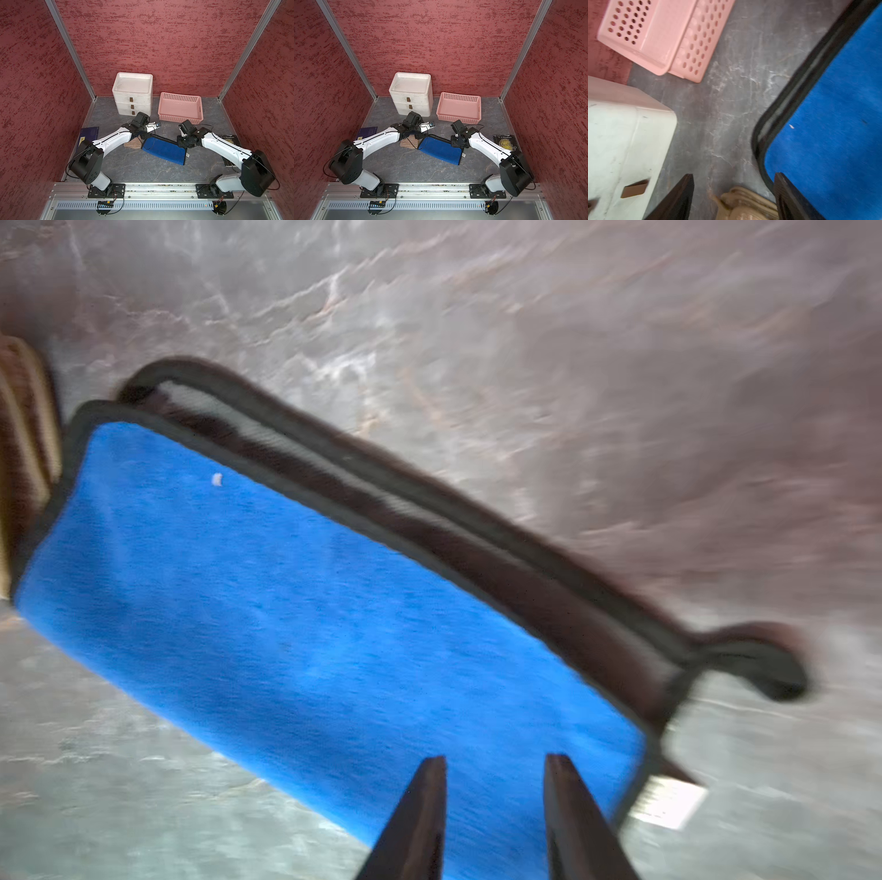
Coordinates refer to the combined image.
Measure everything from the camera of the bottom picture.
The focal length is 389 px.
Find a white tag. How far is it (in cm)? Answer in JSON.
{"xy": [668, 803], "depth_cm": 16.3}
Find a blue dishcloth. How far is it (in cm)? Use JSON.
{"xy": [315, 603], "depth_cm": 17.0}
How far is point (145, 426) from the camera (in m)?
0.177
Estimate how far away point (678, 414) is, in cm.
14.1
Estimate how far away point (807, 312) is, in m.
0.128
